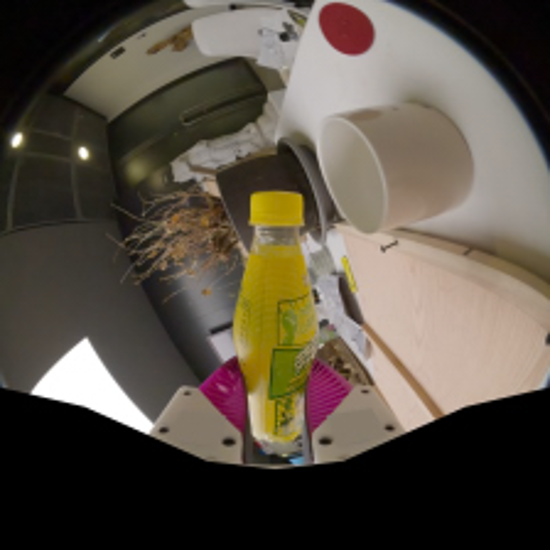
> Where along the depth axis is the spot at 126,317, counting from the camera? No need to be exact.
approx. 7ft
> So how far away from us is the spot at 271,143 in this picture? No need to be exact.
approx. 6ft
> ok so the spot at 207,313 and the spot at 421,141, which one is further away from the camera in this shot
the spot at 207,313
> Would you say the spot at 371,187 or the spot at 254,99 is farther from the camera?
the spot at 254,99
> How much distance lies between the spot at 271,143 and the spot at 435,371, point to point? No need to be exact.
approx. 7ft
